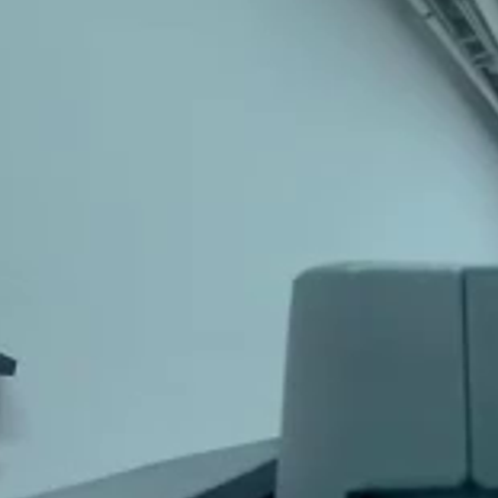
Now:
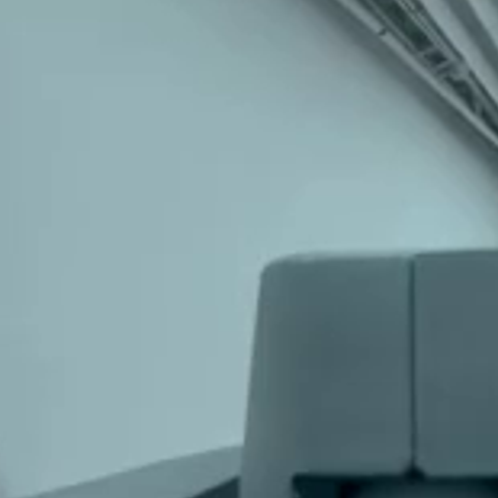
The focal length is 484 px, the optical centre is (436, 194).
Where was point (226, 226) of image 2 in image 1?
[258, 185]
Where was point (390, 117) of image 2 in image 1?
[424, 100]
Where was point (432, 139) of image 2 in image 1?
[460, 127]
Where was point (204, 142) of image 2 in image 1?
[247, 101]
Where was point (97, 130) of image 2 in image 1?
[149, 75]
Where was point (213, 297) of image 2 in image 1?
[238, 252]
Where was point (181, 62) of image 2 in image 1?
[235, 20]
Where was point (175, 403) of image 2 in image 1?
[189, 349]
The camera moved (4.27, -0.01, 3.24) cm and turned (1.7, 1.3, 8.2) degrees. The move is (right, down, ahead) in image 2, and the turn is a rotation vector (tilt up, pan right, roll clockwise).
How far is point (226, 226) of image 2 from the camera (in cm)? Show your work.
Same point in image 1: (258, 185)
Lens distortion: too large to triangulate
Estimated depth ≈ 106.2 cm
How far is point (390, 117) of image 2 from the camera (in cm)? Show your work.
Same point in image 1: (424, 100)
Lens distortion: small
With the camera's turn undone = (424, 100) rotated by (-1.7, -1.3, -8.2) degrees = (401, 118)
Shift in x = 401 − 390 = 11 px
Pixels from centre = 401 − 436 = -35 px
Depth = (focal length × move right − pixels from centre × move ahead) / shift = (484 × 4.27 − (-35) × 3.24) / 11 = (2066.68 − (-113.4)) / 11 = 2180.08 / 11 = 198.2 cm
